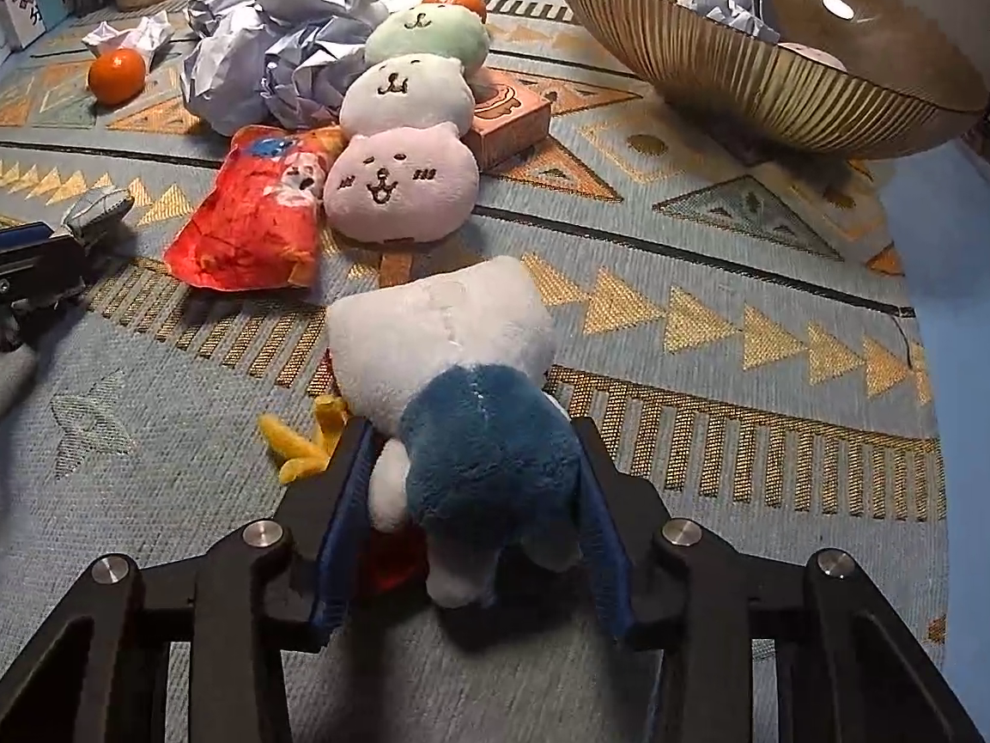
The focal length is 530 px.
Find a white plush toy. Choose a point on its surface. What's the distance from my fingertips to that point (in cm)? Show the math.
Where the fingertips would meet: at (469, 441), depth ≈ 12.9 cm
White plush toy: at (441, 360), depth ≈ 11.1 cm
Forward = object depth - fingertip depth = 11.1 - 12.9 = -1.8 cm
Right of the fingertips ≈ -0.6 cm
Down from the fingertips ≈ -2.3 cm
Distance = √(forward² + right² + down²) = √((-1.8)² + (-0.6)² + (-2.3)²) = 3.0 cm
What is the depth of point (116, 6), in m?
0.394
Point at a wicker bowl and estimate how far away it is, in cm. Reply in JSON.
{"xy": [885, 115], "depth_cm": 14.1}
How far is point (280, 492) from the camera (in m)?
0.130
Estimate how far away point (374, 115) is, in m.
0.178
